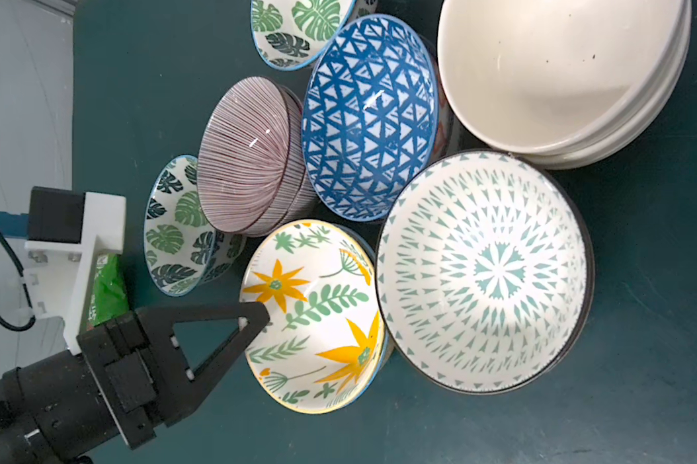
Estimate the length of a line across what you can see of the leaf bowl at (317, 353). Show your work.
Actual size: about 12.3 cm
Opposite edges: (294, 222), (329, 411)
Size in pixels = sqrt((329 - 294)^2 + (411 - 222)^2) = 192 px
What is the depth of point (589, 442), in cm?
26.6
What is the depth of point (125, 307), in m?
0.56
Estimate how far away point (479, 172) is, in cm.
23.9
